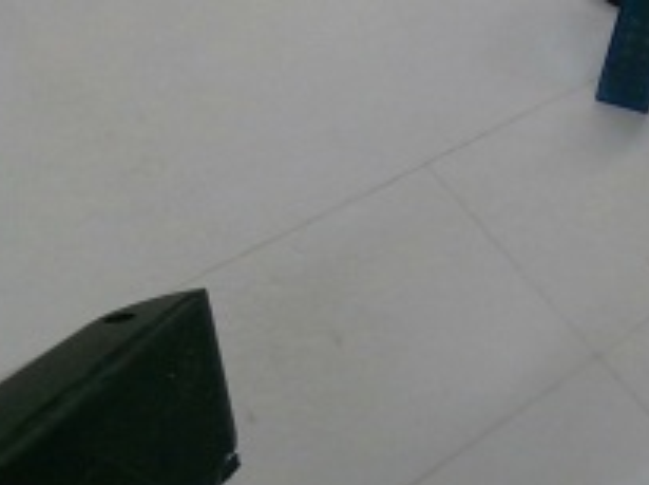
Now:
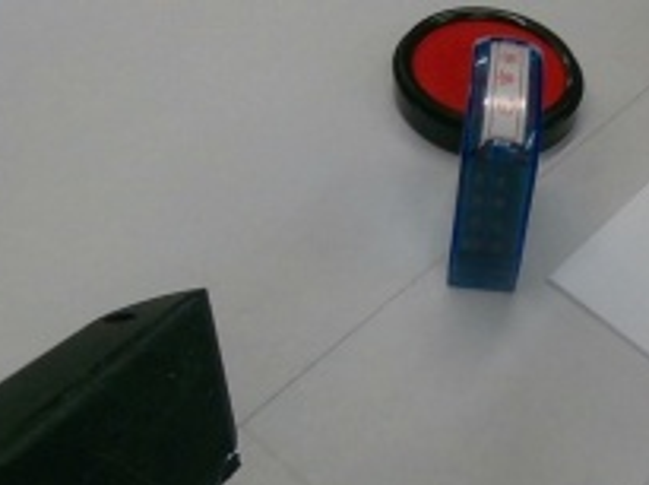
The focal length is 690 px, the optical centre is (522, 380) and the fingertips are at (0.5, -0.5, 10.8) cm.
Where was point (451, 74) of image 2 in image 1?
out of view
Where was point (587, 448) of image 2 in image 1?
out of view
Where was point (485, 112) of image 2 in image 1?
out of view
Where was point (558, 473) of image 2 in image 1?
out of view
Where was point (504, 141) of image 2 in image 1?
out of view
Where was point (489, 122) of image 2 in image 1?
out of view
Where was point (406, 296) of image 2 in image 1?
[561, 102]
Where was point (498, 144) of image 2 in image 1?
out of view
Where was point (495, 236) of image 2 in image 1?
[641, 65]
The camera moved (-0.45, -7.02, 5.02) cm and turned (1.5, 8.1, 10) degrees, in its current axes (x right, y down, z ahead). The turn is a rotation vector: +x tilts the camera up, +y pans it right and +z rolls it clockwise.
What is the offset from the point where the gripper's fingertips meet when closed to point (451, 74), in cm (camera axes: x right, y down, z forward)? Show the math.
In image 1: out of view, so can't triangulate
Estimated depth ~ 24.3 cm
Right of the camera = (x - centre x) * depth / focal length = (451 - 522) * 24.3 / 690 = -2.5 cm
Down from the camera = (y - centre y) * depth / focal length = (74 - 380) * 24.3 / 690 = -10.8 cm
Offset = (right, down, depth) - fingertips = (-2.5, -10.8, 24.3) - (0.5, -0.5, 10.8) = (-3.0, -10.3, 13.5) cm
Between the fingers? no
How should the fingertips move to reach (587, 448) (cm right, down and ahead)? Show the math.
In image 1: out of view, so can't triangulate
Estimated depth ~ 19.1 cm
Right of the camera = (x - centre x) * depth / focal length = (587 - 522) * 19.1 / 690 = 1.8 cm
Down from the camera = (y - centre y) * depth / focal length = (448 - 380) * 19.1 / 690 = 1.9 cm
Offset = (right, down, depth) - fingertips = (1.8, 1.9, 19.1) - (0.5, -0.5, 10.8) = (1.3, 2.4, 8.3) cm
Between the fingers? no
